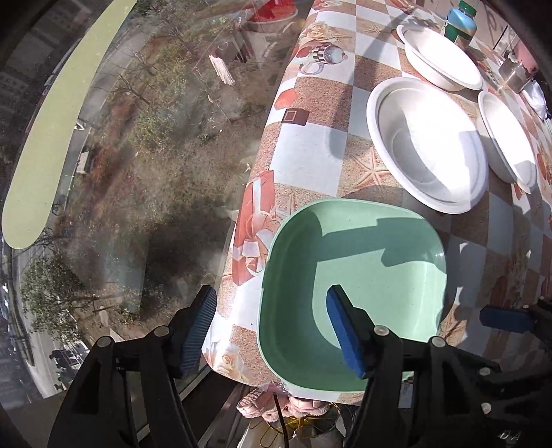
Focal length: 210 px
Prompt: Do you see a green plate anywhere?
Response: yes

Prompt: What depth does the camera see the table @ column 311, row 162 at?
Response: That's 168 millimeters.

